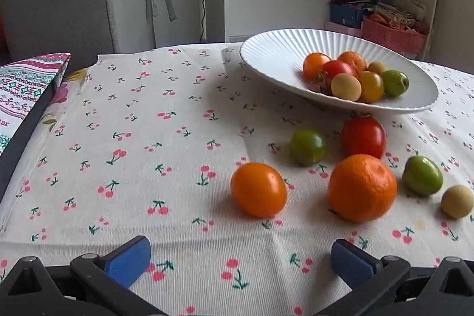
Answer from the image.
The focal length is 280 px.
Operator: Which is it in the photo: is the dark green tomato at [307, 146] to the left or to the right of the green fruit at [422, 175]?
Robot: Left.
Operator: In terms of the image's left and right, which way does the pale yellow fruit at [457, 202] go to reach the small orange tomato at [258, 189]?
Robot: Left.
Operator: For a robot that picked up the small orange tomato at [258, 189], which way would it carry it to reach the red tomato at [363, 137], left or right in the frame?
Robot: Right.
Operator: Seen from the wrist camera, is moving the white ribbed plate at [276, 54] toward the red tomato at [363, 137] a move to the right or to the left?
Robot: Right.
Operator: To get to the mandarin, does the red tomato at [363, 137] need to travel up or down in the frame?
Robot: Down.
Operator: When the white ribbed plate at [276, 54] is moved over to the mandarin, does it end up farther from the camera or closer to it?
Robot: Closer.
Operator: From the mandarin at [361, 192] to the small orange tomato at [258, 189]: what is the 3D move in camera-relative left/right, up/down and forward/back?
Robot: Left: 5.7 cm, up: 0.2 cm, forward: 1.0 cm.
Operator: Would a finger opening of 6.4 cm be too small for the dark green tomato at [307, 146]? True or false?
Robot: False.
